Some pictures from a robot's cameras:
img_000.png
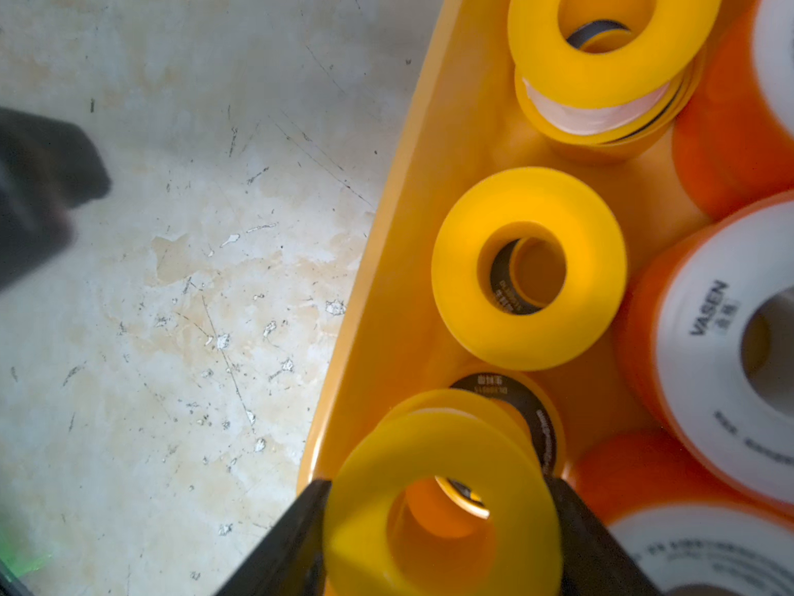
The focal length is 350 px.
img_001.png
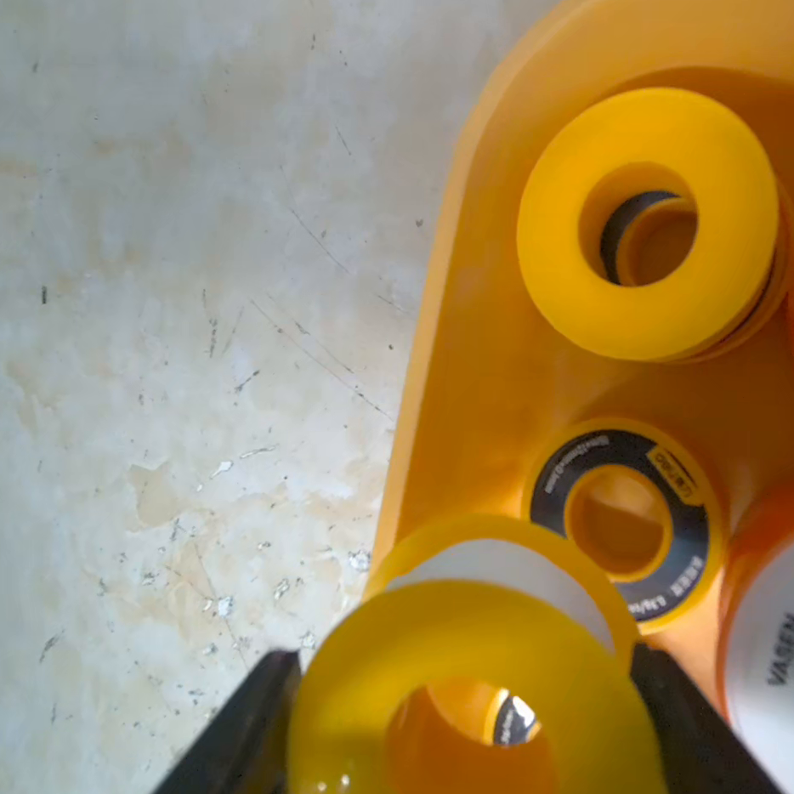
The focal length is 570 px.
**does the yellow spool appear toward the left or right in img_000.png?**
right

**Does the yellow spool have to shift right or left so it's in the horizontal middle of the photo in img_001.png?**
left

